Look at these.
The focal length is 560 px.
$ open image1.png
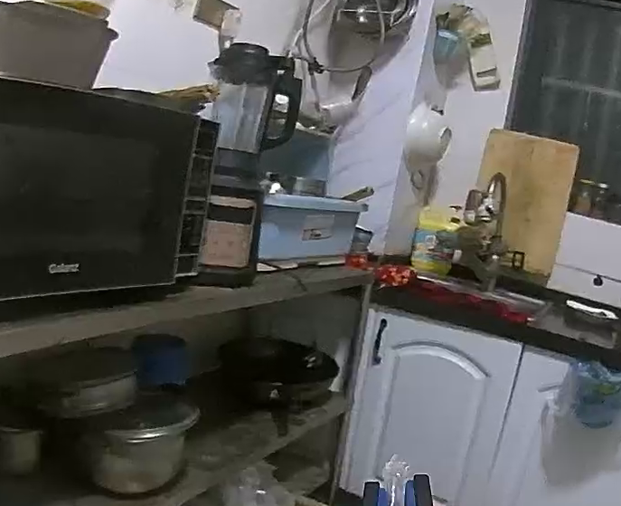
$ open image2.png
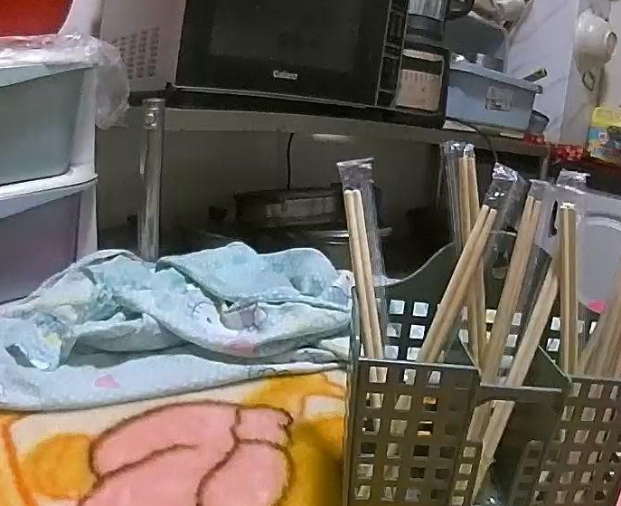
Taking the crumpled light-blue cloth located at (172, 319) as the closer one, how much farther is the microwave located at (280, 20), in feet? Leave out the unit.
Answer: 1.1
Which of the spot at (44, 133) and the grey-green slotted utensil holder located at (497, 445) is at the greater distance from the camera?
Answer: spot at (44, 133)
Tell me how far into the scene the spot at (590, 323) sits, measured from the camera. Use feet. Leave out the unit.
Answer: 1.1
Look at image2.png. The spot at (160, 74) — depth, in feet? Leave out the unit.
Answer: 2.5
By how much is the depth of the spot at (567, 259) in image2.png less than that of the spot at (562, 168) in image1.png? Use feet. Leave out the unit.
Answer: 4.7
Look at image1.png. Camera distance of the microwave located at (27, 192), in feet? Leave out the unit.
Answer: 2.0
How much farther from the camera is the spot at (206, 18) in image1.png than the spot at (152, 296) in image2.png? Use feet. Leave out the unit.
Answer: 2.6
